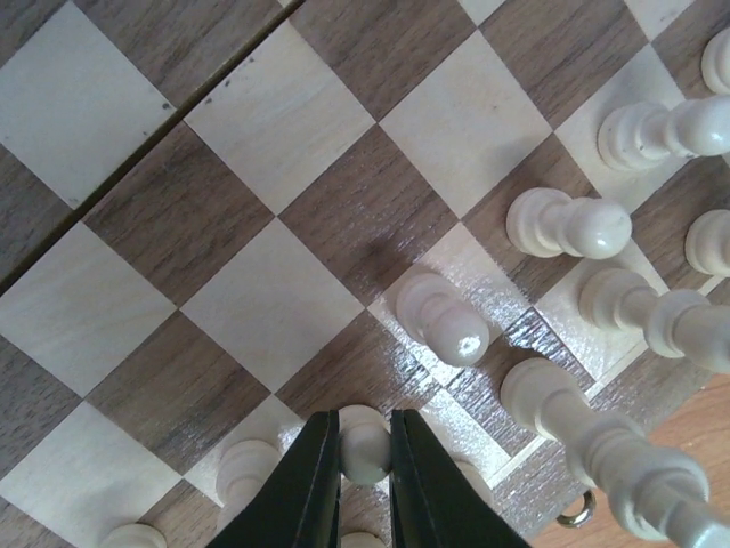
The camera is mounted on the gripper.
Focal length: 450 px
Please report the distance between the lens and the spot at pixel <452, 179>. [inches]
I'd estimate 4.1 in.
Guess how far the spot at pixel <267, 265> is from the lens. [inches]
I'd estimate 4.0 in.
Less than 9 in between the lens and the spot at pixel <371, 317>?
Yes
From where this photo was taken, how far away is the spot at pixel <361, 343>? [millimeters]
About 108 mm from the camera.
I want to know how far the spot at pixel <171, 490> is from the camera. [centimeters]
Around 10.9 cm.
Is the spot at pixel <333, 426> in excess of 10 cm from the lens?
No
